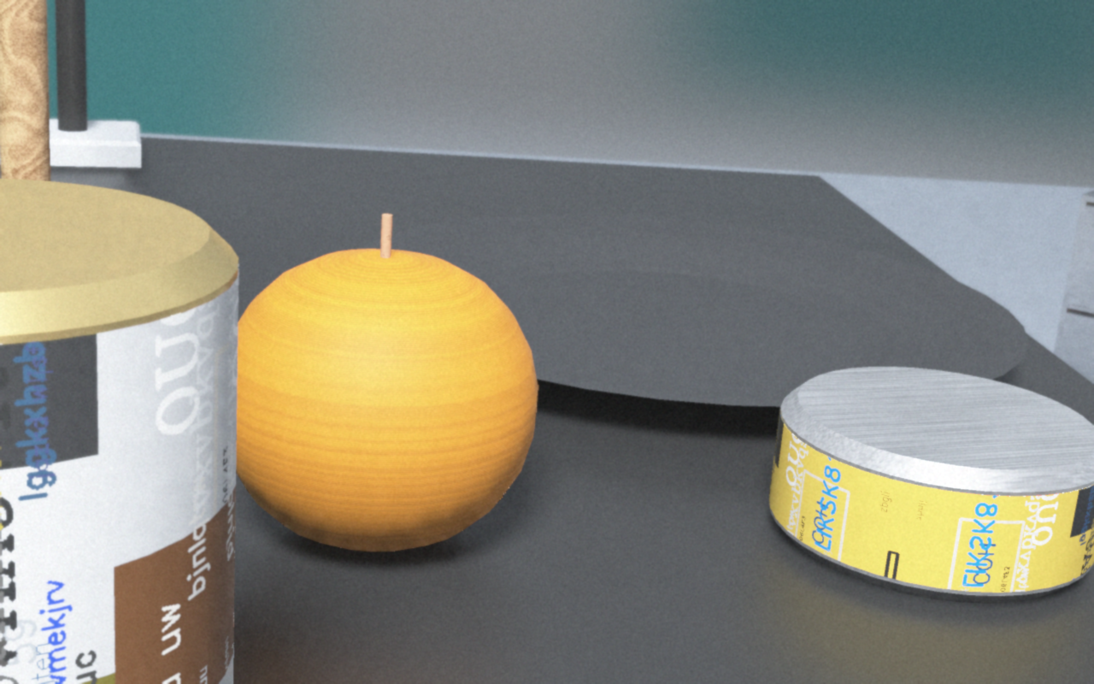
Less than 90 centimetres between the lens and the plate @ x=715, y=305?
Yes.
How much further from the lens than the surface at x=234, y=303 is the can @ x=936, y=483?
14.8 centimetres behind.
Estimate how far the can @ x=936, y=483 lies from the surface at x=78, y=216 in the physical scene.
Approximately 21.9 centimetres.
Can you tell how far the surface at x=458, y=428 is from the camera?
The surface at x=458, y=428 sits about 33.8 centimetres away.
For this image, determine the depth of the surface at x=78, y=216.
The depth is 21.4 centimetres.
